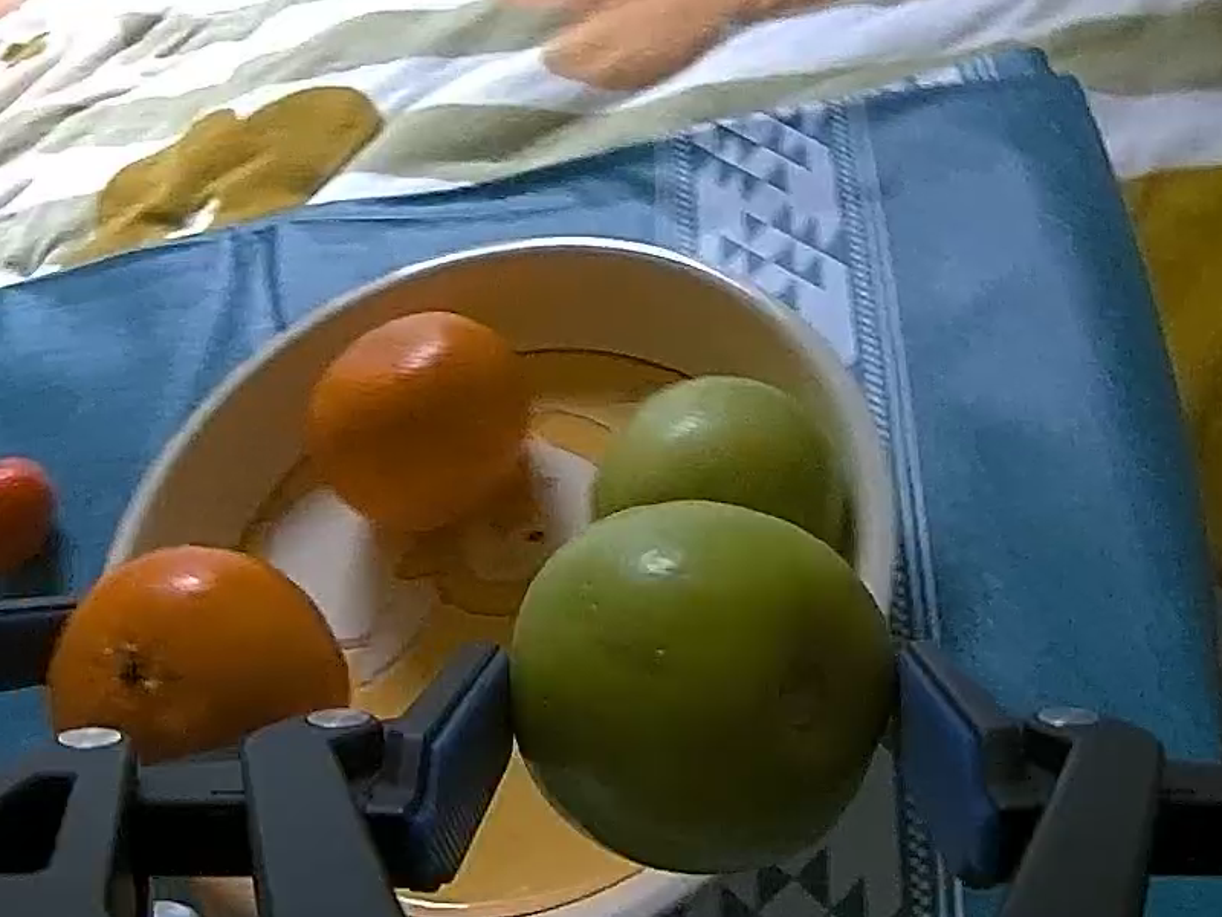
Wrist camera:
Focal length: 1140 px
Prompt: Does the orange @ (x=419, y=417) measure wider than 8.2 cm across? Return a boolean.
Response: False

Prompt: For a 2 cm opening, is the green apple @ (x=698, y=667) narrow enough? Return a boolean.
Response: False

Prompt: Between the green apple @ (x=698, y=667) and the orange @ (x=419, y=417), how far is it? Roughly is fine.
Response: 16 cm

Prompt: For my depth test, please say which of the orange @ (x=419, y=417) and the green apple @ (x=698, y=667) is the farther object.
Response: The orange

